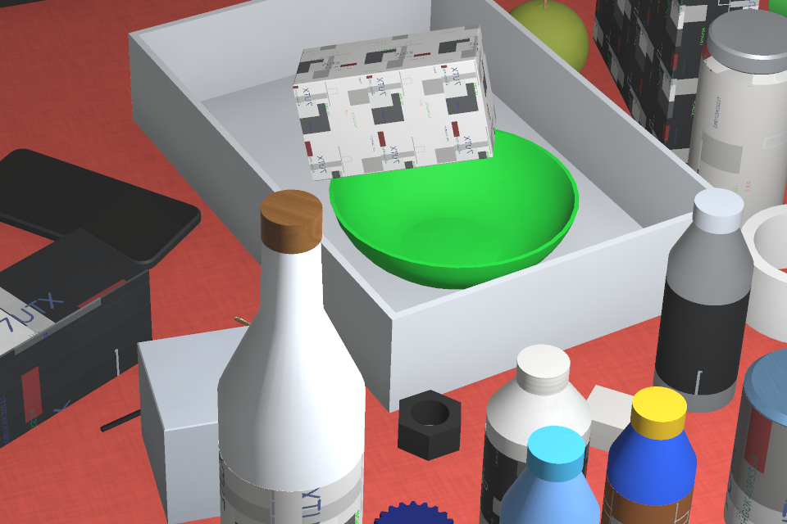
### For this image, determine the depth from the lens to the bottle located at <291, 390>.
3.8 feet or so.

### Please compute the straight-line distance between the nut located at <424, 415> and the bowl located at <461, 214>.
About 0.7 feet, straight-line.

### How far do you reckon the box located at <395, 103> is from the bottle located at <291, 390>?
~1.4 feet

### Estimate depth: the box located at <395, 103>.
That's 5.0 feet.

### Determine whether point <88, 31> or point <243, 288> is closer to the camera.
The closer one is point <243, 288>.

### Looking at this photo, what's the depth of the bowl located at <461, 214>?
5.3 feet from the camera.

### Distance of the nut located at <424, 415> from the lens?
Roughly 4.7 feet from the viewpoint.

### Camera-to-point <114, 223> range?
It's 5.2 feet away.

